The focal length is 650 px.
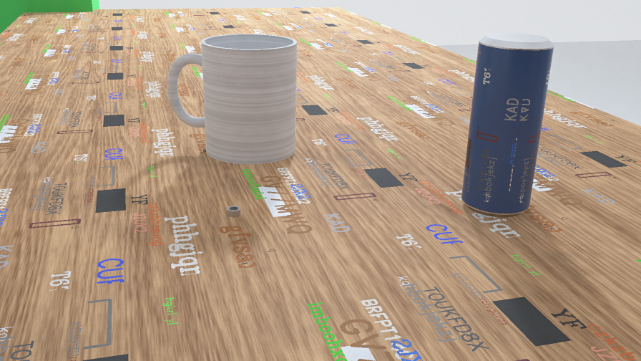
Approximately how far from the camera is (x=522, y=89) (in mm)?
460

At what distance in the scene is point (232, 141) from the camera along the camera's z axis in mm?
592

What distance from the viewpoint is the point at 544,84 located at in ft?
1.533

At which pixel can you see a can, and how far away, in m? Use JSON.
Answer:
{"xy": [506, 122], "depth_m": 0.470}

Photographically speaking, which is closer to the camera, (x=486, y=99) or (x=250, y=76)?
(x=486, y=99)

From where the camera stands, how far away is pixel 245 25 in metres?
1.425

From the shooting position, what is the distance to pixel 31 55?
1.053 m

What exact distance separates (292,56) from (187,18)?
0.986 m

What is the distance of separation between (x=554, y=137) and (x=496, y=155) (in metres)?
0.251

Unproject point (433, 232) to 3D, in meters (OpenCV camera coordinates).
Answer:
(0.082, 0.038, 0.473)

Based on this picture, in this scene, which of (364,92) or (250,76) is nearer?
(250,76)

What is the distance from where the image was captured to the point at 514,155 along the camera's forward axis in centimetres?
47.8

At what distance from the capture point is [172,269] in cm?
41.3

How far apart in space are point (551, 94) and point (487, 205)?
0.455m

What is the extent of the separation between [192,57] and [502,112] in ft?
0.966

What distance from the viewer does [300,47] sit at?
1.181m

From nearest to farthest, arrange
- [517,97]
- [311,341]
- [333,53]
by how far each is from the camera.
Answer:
[311,341] < [517,97] < [333,53]

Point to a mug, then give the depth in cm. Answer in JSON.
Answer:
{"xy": [244, 97], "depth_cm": 57.5}

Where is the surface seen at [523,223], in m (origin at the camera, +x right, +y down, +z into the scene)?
(0.154, 0.032, 0.492)

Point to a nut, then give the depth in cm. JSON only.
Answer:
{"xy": [233, 211], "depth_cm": 48.7}
